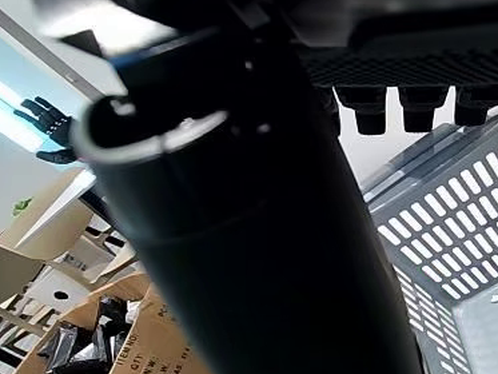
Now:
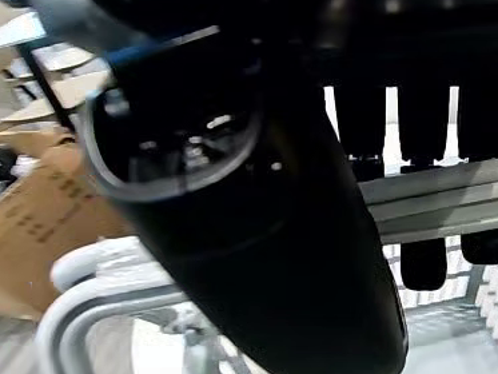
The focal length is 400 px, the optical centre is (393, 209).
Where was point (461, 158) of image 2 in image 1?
moved
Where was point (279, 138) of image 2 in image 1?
on the gripper
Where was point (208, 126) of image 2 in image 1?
moved
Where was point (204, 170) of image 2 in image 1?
moved
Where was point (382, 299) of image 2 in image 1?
on the gripper
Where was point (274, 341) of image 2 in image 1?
on the gripper
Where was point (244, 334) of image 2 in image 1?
on the gripper
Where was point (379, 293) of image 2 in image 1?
on the gripper
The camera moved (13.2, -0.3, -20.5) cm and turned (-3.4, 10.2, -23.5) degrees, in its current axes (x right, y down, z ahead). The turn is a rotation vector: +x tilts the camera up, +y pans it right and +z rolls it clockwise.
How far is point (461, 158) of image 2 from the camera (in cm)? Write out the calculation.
In image 1: it moved, so can't triangulate
Depth by eye: about 12.0 cm
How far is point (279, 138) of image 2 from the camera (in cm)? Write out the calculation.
In image 1: it moves with the camera, so can't triangulate
Depth by eye: about 5.4 cm
